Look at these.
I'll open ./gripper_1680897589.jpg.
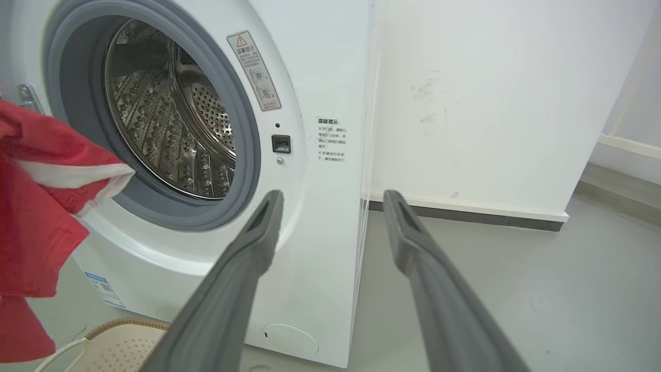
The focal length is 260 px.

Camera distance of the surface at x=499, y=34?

~26.7 in

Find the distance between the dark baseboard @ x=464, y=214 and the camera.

~36.4 in

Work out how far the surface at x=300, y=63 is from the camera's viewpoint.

~9.5 in

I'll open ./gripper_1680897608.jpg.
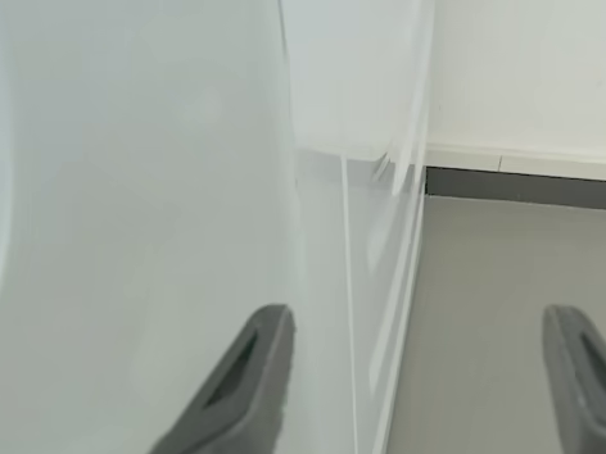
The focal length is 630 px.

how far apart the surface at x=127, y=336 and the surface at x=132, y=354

~0.3 in

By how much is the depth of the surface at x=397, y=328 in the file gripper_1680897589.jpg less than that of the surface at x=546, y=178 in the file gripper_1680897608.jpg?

8.2 in

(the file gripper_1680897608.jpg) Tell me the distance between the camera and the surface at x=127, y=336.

~8.9 in

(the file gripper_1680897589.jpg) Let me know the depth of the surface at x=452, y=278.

~2.7 in

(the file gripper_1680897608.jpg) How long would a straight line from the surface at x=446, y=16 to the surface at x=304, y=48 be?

~24.0 in

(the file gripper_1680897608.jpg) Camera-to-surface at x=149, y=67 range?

~6.4 in

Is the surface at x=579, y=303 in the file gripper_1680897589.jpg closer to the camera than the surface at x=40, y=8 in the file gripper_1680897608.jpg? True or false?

false

